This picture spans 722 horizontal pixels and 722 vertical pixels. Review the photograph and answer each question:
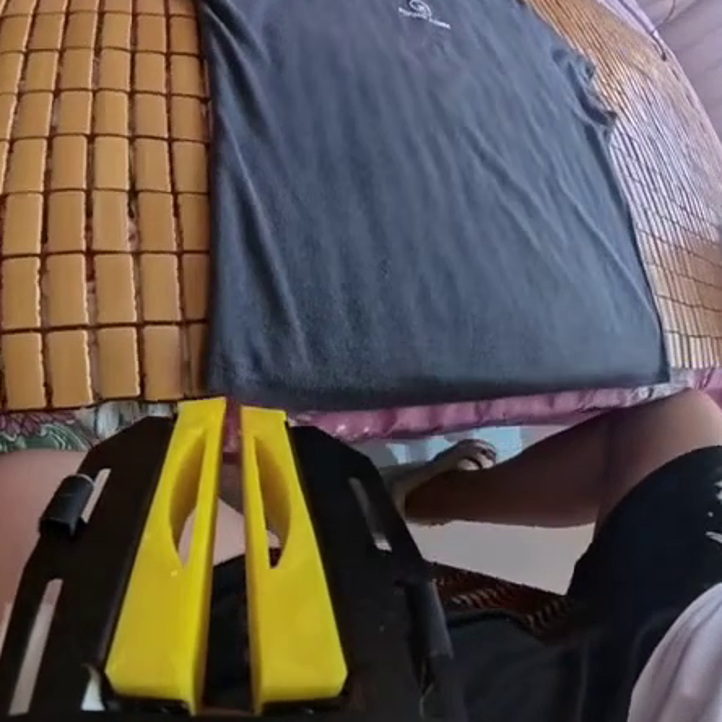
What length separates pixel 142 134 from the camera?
265mm

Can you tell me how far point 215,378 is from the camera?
253 mm

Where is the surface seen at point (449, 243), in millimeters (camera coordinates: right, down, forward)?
(73, -94, 369)

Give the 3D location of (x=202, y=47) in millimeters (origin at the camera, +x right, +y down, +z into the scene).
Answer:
(-110, -254, 307)

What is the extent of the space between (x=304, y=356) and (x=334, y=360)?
0.02m

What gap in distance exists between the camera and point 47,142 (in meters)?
0.23

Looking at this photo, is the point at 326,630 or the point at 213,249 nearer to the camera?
the point at 326,630

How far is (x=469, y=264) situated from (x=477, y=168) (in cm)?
11.0

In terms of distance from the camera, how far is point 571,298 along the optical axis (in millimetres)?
437

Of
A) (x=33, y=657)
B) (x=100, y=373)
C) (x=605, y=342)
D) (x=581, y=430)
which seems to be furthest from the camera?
(x=581, y=430)

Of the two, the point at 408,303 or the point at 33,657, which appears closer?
the point at 33,657

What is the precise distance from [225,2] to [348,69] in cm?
12.2

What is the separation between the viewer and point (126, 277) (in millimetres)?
238

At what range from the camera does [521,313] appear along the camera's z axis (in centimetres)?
39.3

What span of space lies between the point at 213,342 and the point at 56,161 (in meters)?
0.16

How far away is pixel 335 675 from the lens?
0.06 m

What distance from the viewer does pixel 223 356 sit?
0.839 feet

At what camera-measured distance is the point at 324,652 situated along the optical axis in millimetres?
61

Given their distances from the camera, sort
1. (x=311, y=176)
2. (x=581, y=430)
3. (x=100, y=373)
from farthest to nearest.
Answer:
(x=581, y=430) > (x=311, y=176) > (x=100, y=373)

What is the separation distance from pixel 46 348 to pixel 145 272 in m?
0.07

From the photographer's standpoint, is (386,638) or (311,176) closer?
(386,638)

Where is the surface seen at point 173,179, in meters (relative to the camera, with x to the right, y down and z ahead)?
(-0.117, -0.122, 0.272)

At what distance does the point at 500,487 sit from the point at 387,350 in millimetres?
572
